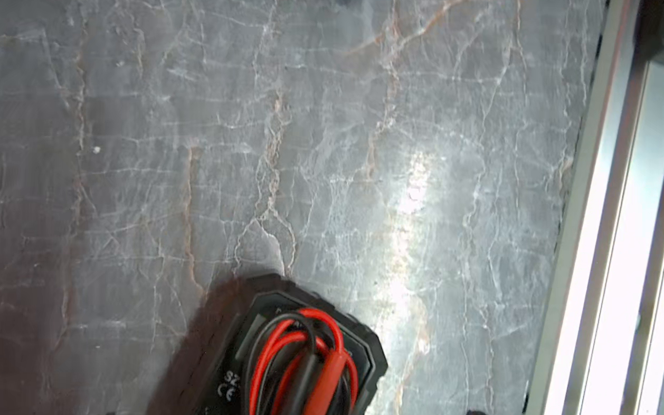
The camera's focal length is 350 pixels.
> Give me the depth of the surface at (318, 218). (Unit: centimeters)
Approximately 16.8 centimeters.
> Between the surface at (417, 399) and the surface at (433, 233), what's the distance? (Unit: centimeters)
Looks like 7.4 centimeters.
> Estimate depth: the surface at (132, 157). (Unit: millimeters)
I'd estimate 152 millimeters.
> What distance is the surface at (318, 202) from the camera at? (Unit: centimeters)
Around 16.9 centimeters.
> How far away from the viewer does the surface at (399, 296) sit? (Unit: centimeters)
I'd say 17.3 centimeters.
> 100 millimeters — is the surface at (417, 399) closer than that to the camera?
no
